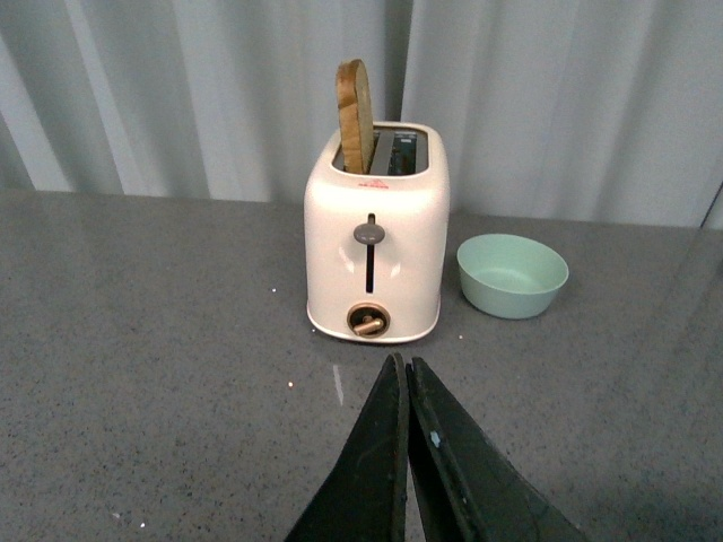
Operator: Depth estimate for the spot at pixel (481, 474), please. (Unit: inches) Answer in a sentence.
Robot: The estimated depth of the spot at pixel (481, 474) from the camera is 2.5 in.
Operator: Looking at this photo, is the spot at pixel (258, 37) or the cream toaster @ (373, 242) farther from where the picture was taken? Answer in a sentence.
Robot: Looking at the spot at pixel (258, 37) and the cream toaster @ (373, 242), the one further back is the spot at pixel (258, 37).
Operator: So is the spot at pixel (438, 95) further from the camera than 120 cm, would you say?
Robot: No.
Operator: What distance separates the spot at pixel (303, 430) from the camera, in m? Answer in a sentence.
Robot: The estimated depth of the spot at pixel (303, 430) from the camera is 0.359 m.
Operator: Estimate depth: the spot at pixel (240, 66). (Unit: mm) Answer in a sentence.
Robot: In this image, the depth of the spot at pixel (240, 66) is roughly 606 mm.
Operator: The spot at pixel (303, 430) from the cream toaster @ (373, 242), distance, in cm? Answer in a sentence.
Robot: A straight line from the spot at pixel (303, 430) to the cream toaster @ (373, 242) would be 16.0 cm long.
